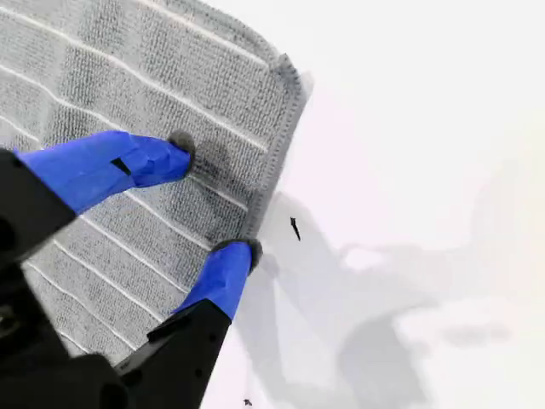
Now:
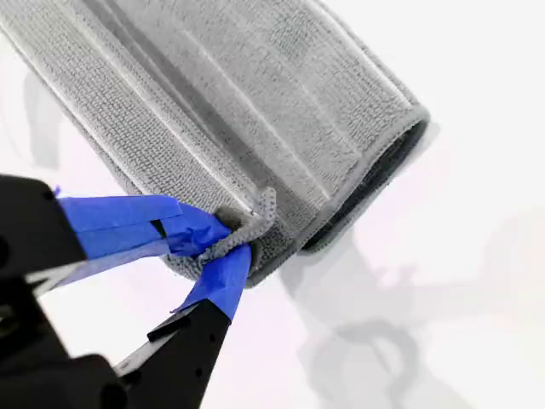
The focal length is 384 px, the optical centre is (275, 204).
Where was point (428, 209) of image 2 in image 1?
out of view
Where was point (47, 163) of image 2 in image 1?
out of view
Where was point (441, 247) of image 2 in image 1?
out of view
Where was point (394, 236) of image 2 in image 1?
out of view
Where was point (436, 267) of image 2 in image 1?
out of view
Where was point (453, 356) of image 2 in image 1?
out of view
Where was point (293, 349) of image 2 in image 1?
out of view
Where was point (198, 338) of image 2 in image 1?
on the gripper
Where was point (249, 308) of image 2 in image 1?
out of view
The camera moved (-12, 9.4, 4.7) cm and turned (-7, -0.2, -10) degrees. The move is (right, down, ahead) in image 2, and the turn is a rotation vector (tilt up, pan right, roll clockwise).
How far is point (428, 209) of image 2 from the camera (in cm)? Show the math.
Match in image 1: out of view, so can't triangulate
Depth: about 17.0 cm
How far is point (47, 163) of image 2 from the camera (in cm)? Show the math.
Match in image 1: out of view, so can't triangulate
Depth: about 30.3 cm
